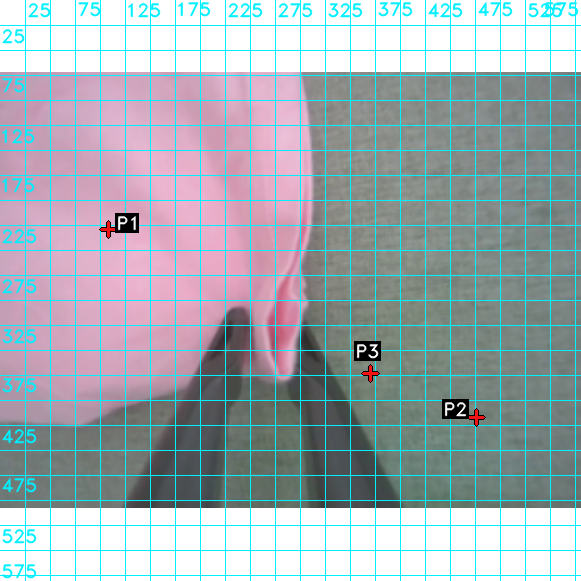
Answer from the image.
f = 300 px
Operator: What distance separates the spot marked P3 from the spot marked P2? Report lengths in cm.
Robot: 2.9 centimeters.
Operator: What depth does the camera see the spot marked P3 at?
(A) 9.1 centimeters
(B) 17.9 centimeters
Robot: A
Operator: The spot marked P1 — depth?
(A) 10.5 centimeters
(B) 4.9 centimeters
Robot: A
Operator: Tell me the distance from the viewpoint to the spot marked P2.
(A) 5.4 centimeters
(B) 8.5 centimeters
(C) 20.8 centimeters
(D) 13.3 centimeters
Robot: B
